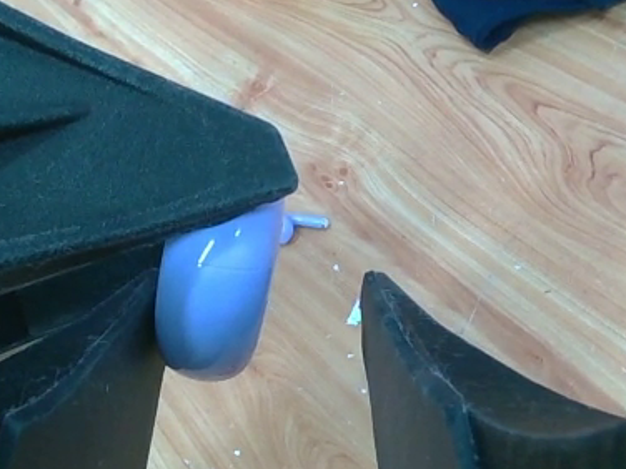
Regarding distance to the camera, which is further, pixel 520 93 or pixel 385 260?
pixel 520 93

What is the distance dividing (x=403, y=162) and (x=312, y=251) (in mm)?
71

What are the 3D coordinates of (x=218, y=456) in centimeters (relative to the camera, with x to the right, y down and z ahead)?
(-4.5, 10.5, 31.0)

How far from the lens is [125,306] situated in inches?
4.65

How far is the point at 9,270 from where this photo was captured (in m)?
0.09

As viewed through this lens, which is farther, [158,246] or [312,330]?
[312,330]

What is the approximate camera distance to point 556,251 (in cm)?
30.9

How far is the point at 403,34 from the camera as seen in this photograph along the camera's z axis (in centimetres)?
39.8

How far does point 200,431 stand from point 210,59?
247 mm

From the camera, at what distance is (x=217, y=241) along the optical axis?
4.25 inches

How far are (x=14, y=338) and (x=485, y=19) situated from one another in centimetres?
30.6

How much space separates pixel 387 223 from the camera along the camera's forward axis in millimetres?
341

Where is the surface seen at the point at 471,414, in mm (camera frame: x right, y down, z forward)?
(17, 20, 72)

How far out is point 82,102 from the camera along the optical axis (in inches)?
4.06

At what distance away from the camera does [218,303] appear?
0.11 meters

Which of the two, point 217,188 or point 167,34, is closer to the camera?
point 217,188

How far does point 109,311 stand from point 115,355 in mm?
16

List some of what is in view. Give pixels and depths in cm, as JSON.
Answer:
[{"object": "case", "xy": [215, 300], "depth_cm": 11.0}]
